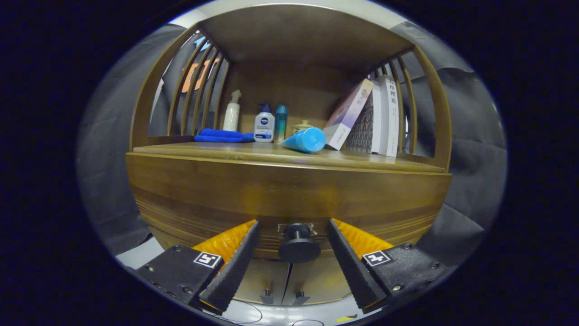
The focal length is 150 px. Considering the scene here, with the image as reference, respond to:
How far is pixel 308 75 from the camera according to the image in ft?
1.376

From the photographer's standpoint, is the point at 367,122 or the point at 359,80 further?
the point at 359,80

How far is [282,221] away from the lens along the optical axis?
138 millimetres

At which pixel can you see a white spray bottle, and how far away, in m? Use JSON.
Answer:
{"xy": [232, 110], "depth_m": 0.392}

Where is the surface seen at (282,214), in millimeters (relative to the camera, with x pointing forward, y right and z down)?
(136, -11, 56)

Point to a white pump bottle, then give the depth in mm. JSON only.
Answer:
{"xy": [264, 124], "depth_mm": 405}

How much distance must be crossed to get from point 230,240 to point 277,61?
587 millimetres

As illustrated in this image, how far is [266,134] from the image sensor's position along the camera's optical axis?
0.411m

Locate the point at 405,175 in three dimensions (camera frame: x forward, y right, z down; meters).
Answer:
(0.132, 0.130, 0.014)

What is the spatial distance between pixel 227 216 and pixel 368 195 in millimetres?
151

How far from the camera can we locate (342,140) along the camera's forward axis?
0.975 ft

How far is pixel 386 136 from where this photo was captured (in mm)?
299

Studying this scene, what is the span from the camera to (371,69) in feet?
1.163

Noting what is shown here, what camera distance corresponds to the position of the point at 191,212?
134 mm

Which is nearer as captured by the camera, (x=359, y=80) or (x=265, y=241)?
(x=265, y=241)

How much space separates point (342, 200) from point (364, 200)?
27 mm

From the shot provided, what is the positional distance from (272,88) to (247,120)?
15.3 cm

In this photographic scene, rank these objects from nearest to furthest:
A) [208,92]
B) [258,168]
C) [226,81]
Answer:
1. [258,168]
2. [208,92]
3. [226,81]

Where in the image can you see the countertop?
[253, 151]

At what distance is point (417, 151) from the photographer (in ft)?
0.782
